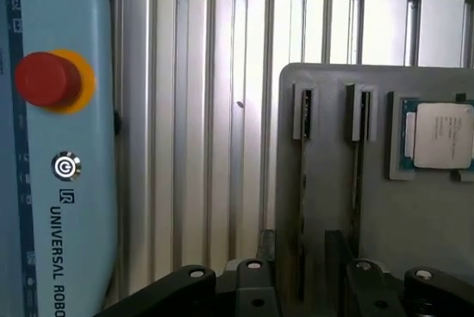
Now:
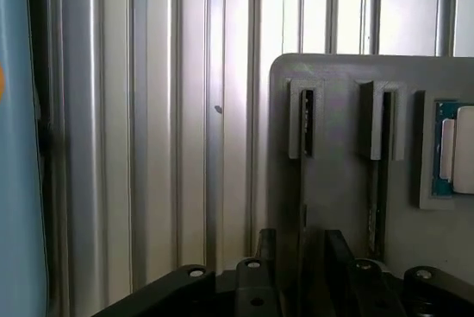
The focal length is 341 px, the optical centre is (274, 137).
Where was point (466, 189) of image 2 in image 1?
[423, 164]
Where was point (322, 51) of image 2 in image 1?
[319, 61]
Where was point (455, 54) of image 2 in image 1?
[419, 64]
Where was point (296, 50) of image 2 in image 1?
[299, 60]
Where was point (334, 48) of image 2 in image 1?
[328, 59]
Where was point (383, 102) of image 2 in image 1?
[362, 99]
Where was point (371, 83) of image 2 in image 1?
[353, 85]
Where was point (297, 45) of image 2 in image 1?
[300, 56]
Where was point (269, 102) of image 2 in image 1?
[279, 99]
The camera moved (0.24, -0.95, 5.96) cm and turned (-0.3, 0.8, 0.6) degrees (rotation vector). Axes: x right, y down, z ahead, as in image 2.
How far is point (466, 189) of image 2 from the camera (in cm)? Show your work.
Match in image 1: (423, 164)
Lens distortion: small
With the camera's turn undone = (423, 164) rotated by (0.3, -0.8, -0.6) degrees = (418, 161)
Parallax in x = 418 − 466 = -48 px
Pixels from centre = 418 − 274 = 144 px
Depth = (focal length × move right − pixels from centre × move ahead) / parallax = (341 × 0.24 − 144 × 5.96) / (-48) = (81.84 − 858.24) / (-48) = -776.4 / (-48) = 16.2 cm
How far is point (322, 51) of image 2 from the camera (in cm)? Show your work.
Match in image 1: (319, 61)
Lens distortion: small
With the camera's turn undone = (319, 61) rotated by (0.3, -0.8, -0.6) degrees = (313, 59)
Parallax in x = 313 − 322 = -9 px, too small to triangulate
Estimated depth ≈ 17.8 cm
